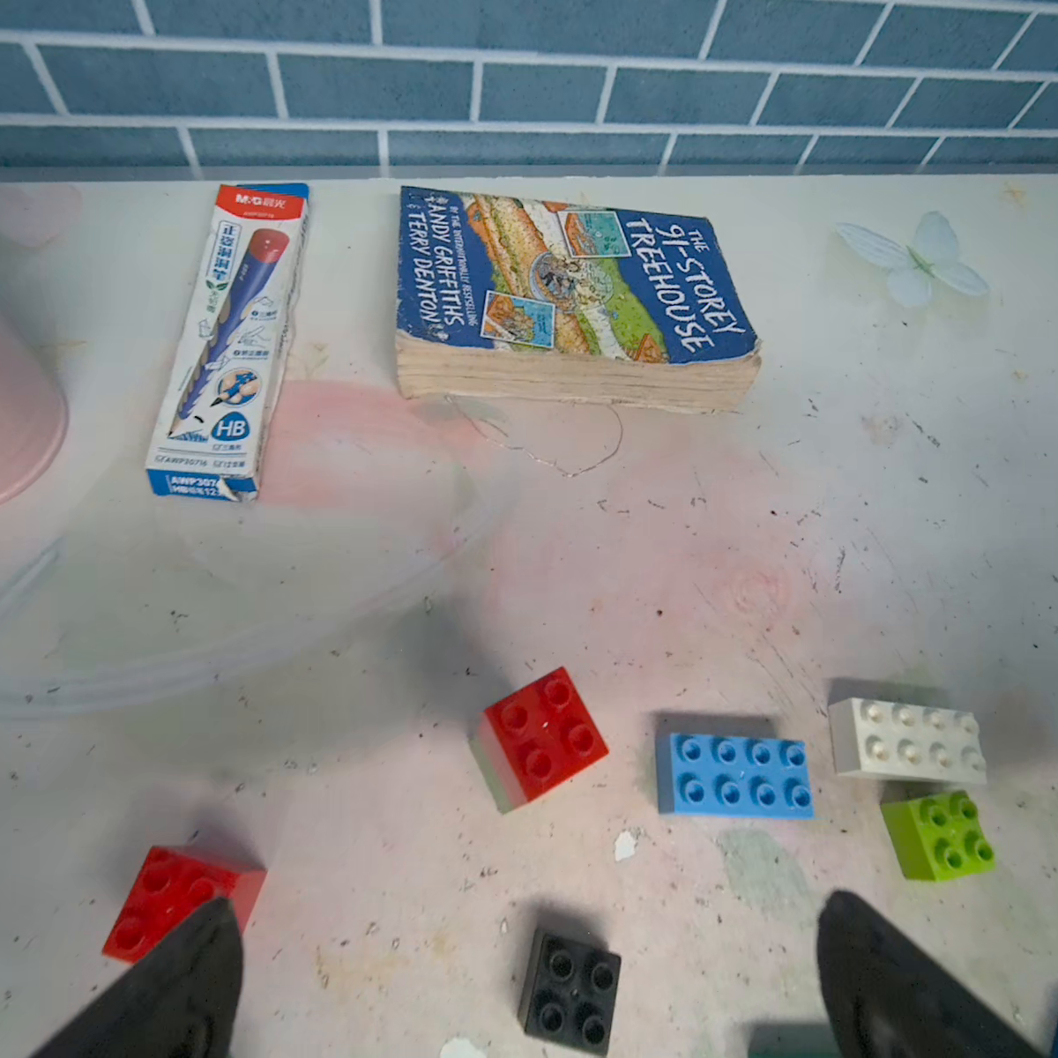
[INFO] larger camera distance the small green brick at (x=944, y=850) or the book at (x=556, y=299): the book
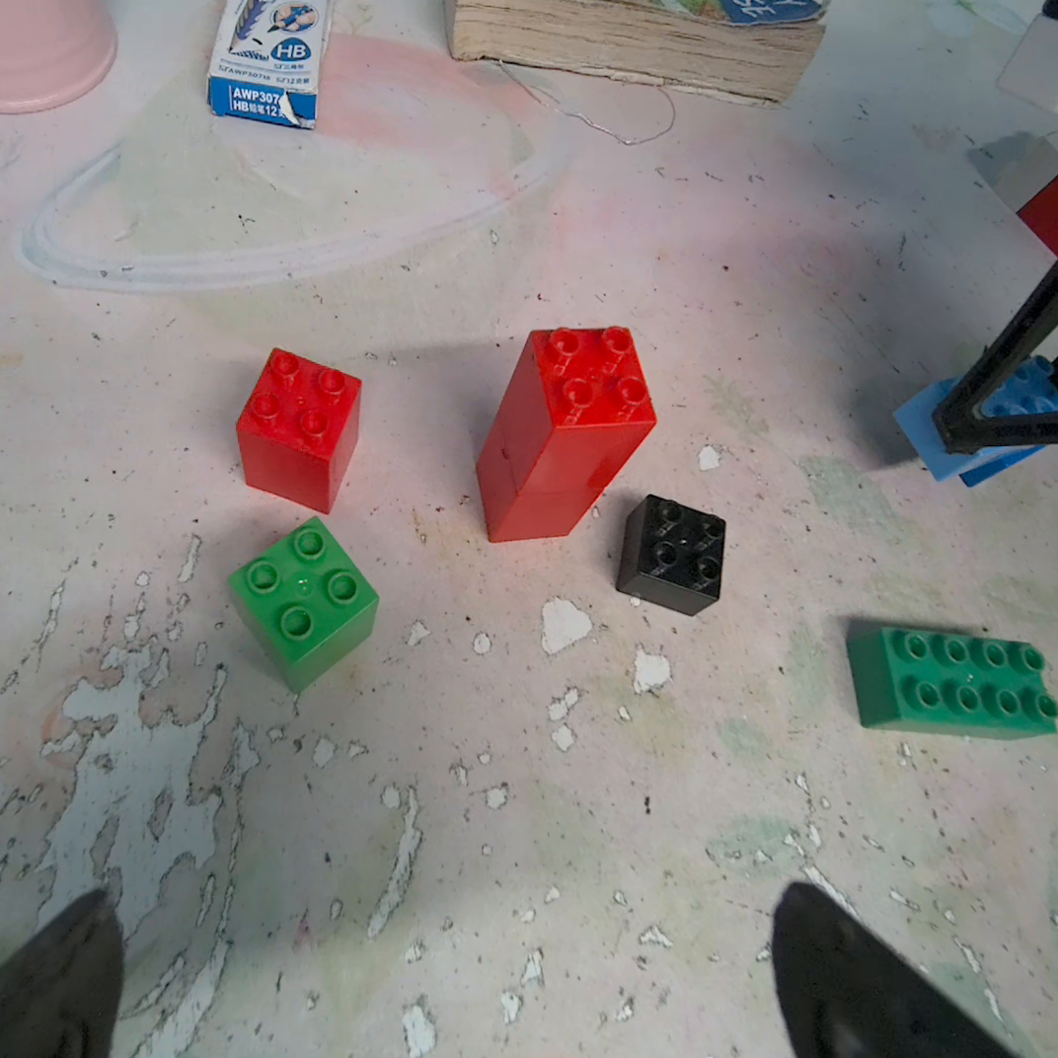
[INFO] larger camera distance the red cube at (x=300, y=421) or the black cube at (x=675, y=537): the black cube
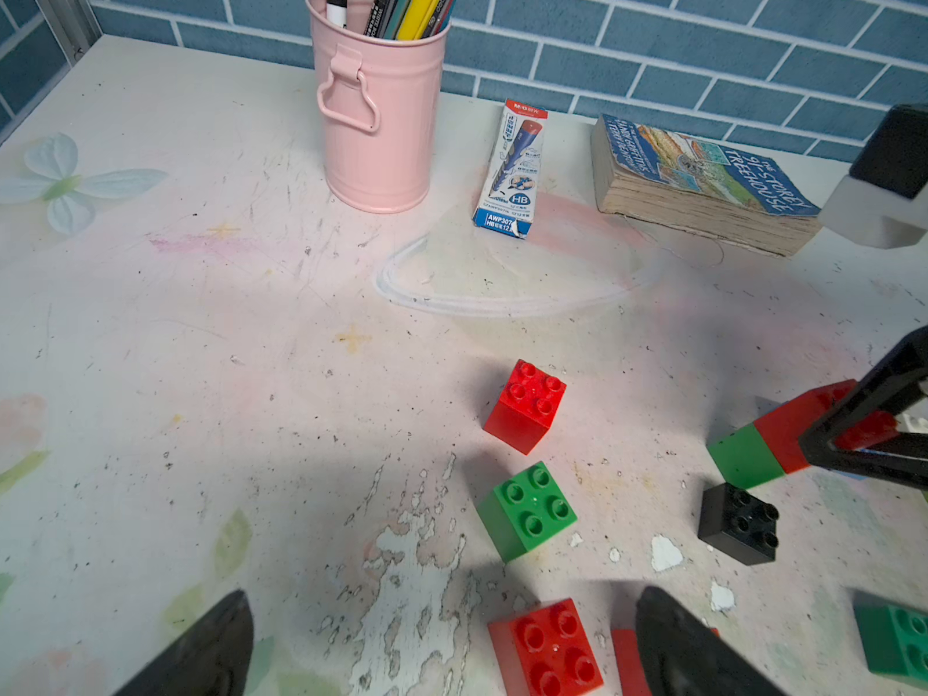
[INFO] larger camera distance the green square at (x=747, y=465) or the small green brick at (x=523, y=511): the green square
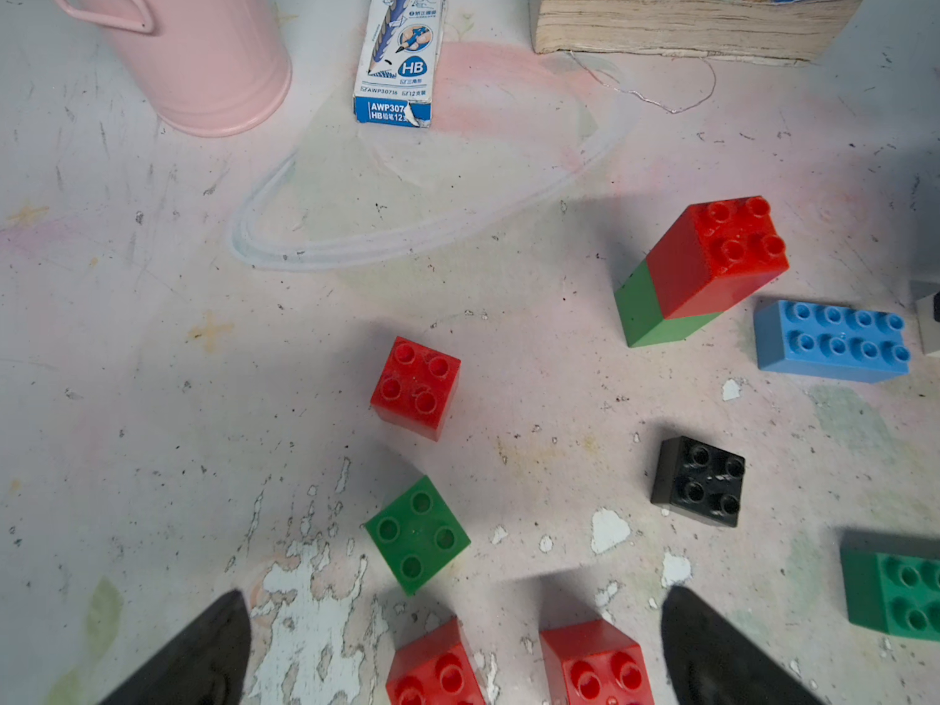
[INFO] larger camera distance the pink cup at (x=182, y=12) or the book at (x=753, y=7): the book
